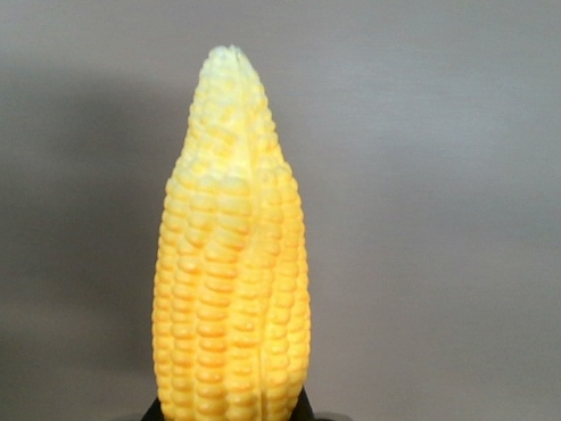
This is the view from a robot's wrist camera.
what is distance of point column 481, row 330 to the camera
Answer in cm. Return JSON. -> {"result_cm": 29.8}
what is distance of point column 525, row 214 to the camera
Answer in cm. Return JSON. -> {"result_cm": 28.0}
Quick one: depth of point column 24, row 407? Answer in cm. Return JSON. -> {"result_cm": 29.8}
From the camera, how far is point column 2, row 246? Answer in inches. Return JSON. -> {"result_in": 10.7}
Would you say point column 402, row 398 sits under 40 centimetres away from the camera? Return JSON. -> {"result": true}
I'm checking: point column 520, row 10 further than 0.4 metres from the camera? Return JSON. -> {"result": false}
